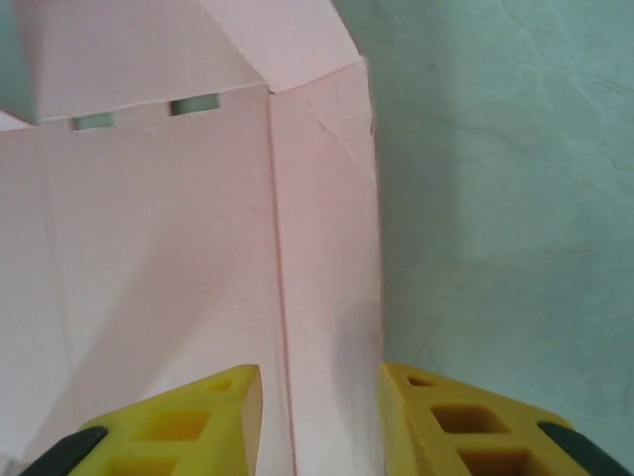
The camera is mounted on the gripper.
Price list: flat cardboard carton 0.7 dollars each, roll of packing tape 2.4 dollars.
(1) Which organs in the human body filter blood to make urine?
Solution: The kidneys
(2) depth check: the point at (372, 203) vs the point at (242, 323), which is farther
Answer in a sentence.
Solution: Of the point at (372, 203) and the point at (242, 323), the camera is farther from the point at (242, 323).
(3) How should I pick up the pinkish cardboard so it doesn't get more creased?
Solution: Lift gently by opposite edges
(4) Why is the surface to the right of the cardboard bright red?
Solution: It isn't red; that surface is a pale, bluish green.
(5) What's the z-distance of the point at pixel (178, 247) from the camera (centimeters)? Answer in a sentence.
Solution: The z-distance from the camera to the point at pixel (178, 247) is 14.2 cm.
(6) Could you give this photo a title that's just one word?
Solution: Unfolded
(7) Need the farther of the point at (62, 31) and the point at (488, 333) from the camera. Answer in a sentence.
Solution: Ranking the point at (62, 31) and the point at (488, 333) by depth, the farther comes out as the point at (62, 31).
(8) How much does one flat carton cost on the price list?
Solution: A flat carton costs 0.7 dollars.
